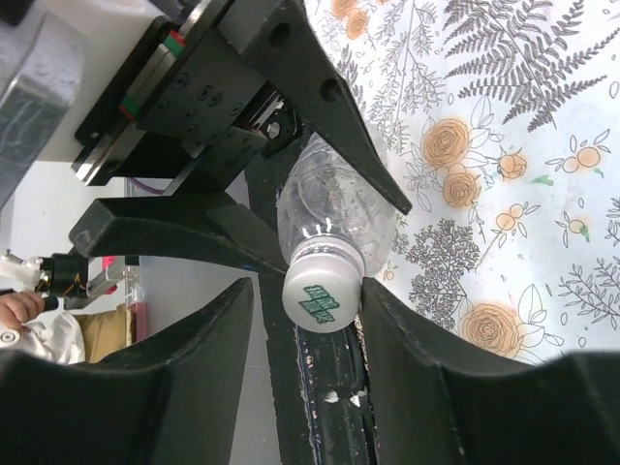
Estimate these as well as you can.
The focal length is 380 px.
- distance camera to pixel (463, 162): 0.289 metres
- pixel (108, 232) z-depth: 0.128 metres
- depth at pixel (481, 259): 0.272 metres
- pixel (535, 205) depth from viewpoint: 0.250 metres
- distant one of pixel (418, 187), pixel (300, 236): Pixel (418, 187)
